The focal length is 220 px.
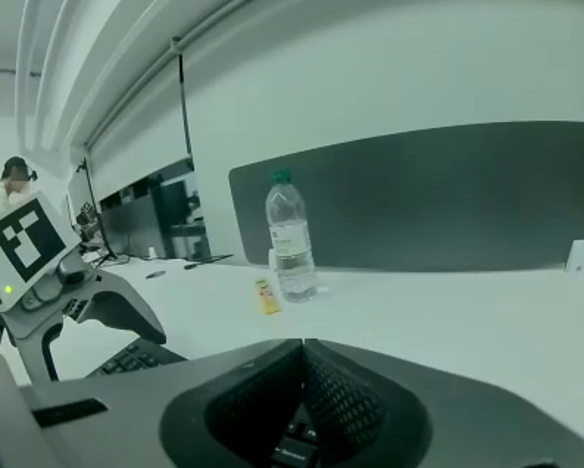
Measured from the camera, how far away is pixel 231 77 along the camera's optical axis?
763mm

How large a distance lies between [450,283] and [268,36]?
934 millimetres

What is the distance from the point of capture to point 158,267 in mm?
720

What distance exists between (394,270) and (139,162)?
5.158 ft

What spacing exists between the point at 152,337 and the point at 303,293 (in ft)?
0.75

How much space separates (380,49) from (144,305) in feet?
2.57

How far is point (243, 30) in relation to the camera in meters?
0.68

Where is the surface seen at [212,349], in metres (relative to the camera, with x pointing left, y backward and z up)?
(0.110, -0.279, -0.157)

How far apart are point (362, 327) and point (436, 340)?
0.307 feet

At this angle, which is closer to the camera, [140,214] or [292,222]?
[292,222]

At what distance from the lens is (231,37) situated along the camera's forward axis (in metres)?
0.72

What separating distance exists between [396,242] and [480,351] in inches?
8.80

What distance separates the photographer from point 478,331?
0.655 ft

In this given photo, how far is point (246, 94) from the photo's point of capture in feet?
2.46

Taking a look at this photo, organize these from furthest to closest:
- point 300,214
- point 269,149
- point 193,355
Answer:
point 269,149, point 300,214, point 193,355

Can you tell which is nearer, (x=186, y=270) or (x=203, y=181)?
(x=186, y=270)

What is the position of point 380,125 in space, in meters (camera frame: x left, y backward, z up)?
(-0.247, -0.561, 0.307)

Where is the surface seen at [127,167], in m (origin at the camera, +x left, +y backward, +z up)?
(1.188, -1.376, 0.469)

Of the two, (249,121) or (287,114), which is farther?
(249,121)

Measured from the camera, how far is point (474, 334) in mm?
199

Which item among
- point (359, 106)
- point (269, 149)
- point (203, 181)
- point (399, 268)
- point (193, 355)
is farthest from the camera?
point (203, 181)

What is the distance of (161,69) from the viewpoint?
3.204 ft

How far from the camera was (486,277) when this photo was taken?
292mm
